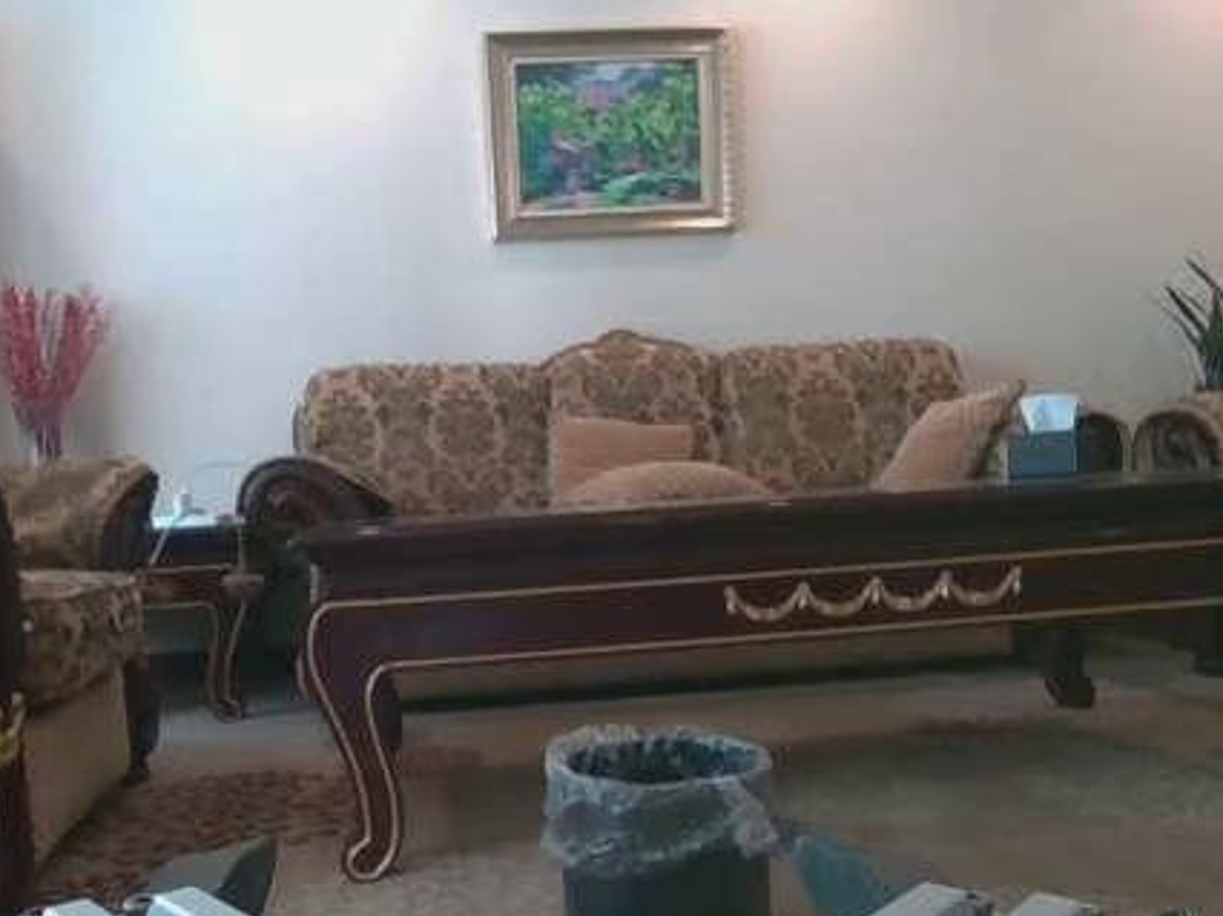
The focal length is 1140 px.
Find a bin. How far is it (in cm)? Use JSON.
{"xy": [658, 839], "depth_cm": 109.2}
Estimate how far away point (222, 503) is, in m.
3.593
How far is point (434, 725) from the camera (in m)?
2.757
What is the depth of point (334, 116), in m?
3.669
